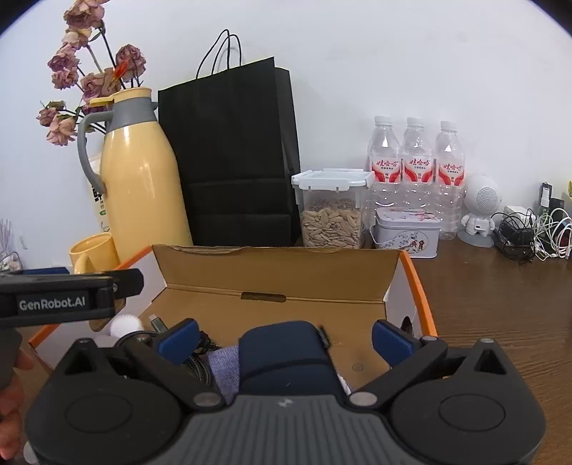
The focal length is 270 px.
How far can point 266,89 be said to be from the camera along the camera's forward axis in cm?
35.1

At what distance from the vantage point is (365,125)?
1.475ft

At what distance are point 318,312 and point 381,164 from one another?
0.292 m

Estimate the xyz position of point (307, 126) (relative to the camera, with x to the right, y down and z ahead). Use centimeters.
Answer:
(4.1, -25.6, 47.6)

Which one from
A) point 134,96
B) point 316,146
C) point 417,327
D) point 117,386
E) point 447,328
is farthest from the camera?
point 316,146

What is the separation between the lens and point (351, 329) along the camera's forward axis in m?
0.268

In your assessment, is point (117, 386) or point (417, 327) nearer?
point (117, 386)

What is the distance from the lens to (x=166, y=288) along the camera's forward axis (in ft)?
1.207

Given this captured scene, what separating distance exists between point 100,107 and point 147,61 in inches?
9.52

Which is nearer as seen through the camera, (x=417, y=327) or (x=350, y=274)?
(x=417, y=327)

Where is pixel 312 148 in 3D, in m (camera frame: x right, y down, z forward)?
(0.050, -0.216, 0.496)

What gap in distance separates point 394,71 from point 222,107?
0.330 meters

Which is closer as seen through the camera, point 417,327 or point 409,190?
point 417,327

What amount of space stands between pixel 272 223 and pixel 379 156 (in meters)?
0.228

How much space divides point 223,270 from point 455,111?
51.3 centimetres

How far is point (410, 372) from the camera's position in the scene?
0.066 metres

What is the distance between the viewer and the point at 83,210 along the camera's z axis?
0.717m

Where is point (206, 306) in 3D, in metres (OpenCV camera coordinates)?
(-0.103, 0.062, 0.326)

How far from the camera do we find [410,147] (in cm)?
41.8

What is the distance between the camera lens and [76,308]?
0.339ft

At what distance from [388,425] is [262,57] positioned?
586 millimetres

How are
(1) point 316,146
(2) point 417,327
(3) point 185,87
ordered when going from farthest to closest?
(1) point 316,146
(3) point 185,87
(2) point 417,327

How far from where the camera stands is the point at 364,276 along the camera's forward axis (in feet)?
0.950
